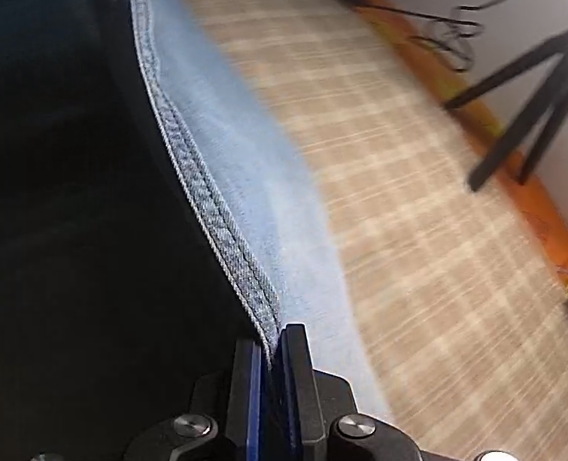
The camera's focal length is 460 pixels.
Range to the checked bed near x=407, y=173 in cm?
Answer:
36.2
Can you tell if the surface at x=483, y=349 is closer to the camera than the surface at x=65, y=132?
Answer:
no
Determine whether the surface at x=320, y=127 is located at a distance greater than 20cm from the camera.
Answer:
yes
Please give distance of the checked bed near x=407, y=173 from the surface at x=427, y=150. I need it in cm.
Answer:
4.0
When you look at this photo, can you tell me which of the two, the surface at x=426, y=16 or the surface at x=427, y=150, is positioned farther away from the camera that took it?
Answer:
surface at x=426, y=16
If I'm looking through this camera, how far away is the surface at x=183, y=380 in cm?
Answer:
22.0
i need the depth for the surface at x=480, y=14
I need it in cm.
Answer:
39.7
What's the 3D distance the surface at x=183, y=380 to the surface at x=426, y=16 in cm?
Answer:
42.3
